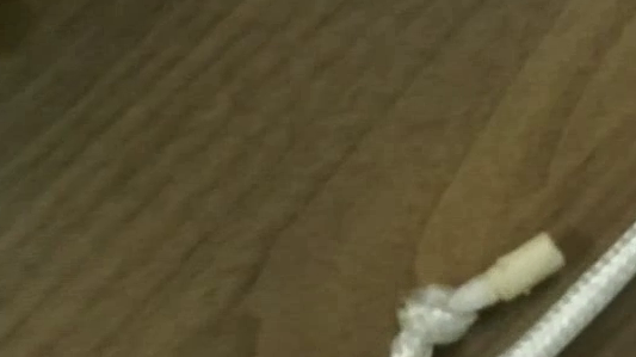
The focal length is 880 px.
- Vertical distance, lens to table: 0.156 m.
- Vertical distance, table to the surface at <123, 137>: 0.000 m.
